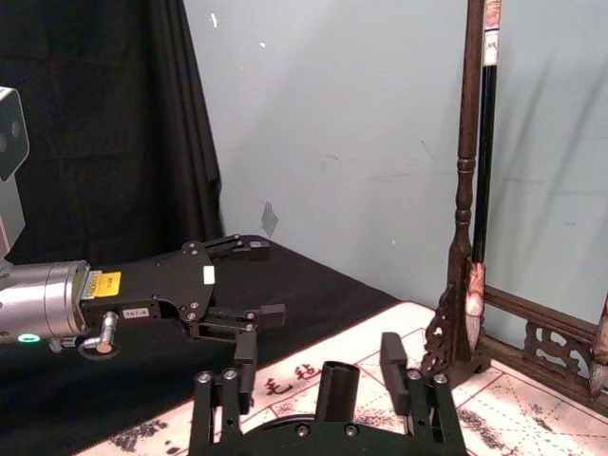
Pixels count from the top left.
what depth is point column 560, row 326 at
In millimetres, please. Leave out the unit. 250
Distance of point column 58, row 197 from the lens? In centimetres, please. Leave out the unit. 75.1
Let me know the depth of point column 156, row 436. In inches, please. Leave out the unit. 12.3
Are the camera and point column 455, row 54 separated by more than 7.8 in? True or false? True
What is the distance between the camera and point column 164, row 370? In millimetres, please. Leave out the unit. 394
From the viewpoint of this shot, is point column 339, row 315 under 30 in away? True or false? True
